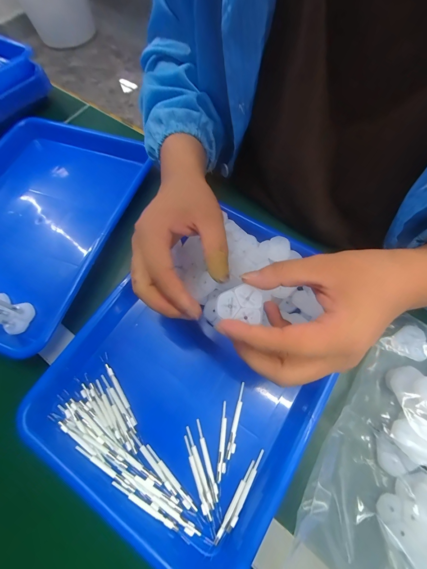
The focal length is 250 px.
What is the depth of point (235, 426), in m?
0.256
